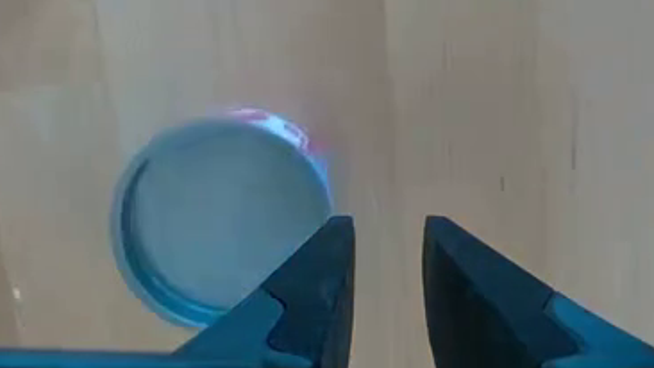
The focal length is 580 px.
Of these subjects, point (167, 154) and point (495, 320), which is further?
point (167, 154)

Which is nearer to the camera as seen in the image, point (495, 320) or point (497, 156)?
point (495, 320)

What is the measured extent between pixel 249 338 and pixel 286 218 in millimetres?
112

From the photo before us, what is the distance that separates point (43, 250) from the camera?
0.208 metres

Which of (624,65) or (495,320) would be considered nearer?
(495,320)

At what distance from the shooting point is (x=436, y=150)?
19.4 centimetres

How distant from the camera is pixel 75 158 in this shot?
0.200m

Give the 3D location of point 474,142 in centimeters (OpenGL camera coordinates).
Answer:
(4.9, 1.4, -19.2)

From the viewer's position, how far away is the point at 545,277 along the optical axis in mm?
202

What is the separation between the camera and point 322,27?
18.6 cm

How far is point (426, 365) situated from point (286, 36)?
0.125 metres

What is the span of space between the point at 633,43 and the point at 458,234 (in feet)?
0.420

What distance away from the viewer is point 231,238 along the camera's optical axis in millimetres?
177

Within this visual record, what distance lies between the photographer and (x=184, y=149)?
0.550 feet

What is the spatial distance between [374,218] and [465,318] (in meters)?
0.119

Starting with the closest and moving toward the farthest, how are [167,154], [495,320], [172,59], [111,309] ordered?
[495,320] → [167,154] → [172,59] → [111,309]

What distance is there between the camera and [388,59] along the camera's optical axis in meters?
0.188

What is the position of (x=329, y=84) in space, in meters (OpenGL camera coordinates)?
(0.001, 0.033, -0.190)

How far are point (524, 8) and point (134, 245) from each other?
14.3cm

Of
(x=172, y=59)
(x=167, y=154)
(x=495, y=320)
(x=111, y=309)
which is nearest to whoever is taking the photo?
(x=495, y=320)

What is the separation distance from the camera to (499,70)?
0.187 m

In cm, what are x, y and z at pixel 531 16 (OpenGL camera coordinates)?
(6.6, 5.4, -18.2)
